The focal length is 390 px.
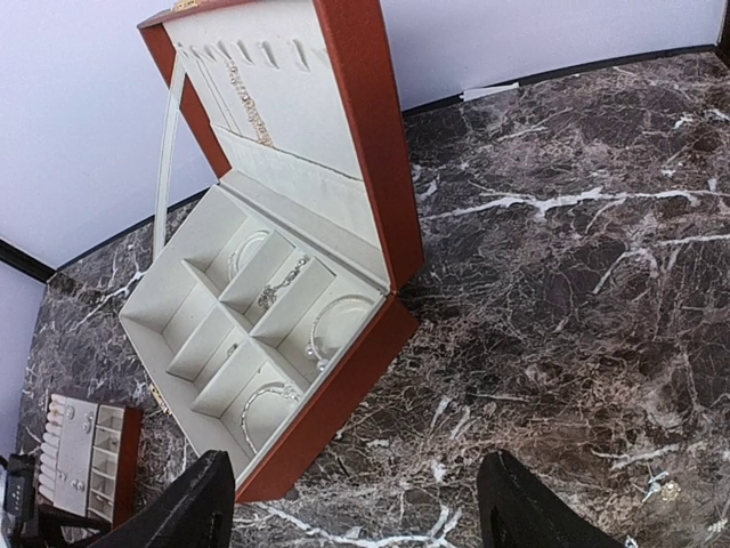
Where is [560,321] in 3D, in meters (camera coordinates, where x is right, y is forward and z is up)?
(0.139, 0.238, -0.031)

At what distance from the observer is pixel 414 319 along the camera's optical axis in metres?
0.266

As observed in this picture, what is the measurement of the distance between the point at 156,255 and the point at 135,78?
191 millimetres

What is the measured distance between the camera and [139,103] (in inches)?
14.13

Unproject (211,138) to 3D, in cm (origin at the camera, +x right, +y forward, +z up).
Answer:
(-13.1, 32.9, 12.5)

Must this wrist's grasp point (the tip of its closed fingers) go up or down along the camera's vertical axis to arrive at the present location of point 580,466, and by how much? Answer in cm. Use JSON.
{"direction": "down", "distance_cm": 6.6}

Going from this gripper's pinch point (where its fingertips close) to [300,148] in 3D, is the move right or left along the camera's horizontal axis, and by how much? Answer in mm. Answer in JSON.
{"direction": "left", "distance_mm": 34}

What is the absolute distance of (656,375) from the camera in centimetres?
19.4

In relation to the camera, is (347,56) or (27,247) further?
(27,247)

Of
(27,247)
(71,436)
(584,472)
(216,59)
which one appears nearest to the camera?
(584,472)

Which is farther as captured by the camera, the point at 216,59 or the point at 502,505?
the point at 216,59

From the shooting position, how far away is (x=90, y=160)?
0.419 meters

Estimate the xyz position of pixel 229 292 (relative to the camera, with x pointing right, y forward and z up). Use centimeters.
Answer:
(-10.6, 32.2, -1.5)

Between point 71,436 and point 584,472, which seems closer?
point 584,472

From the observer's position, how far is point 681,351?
19.1 centimetres

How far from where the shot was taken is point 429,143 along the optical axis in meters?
0.350

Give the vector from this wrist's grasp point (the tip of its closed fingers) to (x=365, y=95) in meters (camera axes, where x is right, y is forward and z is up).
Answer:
(0.004, 0.049, 0.122)

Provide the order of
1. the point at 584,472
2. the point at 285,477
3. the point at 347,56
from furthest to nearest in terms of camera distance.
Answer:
the point at 285,477 > the point at 584,472 > the point at 347,56

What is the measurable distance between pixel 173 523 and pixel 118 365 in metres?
0.428

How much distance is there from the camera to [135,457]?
1.097ft

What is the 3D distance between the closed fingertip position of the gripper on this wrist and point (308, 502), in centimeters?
19.9

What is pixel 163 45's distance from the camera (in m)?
0.253

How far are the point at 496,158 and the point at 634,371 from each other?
20.5 cm

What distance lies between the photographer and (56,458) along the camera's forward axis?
14.14 inches

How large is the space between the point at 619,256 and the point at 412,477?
21.2 cm

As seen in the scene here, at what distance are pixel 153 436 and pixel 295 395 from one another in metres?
0.186

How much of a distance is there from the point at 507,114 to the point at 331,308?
9.44 inches
